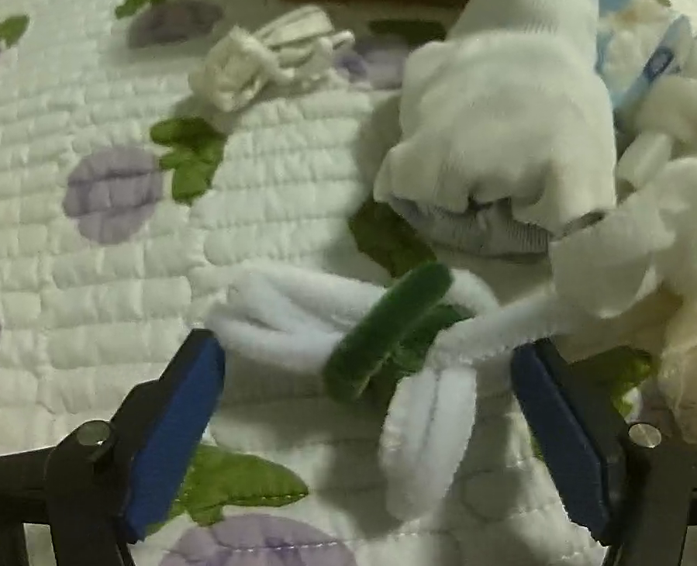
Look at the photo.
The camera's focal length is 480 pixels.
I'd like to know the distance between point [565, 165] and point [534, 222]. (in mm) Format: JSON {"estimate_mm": 16}
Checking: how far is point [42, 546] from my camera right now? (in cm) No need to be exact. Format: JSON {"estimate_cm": 10}
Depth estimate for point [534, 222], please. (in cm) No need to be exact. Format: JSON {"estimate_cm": 11}
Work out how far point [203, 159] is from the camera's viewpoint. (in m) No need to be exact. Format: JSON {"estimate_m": 0.16}
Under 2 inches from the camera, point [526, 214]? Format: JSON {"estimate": false}
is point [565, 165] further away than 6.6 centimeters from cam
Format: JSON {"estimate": true}
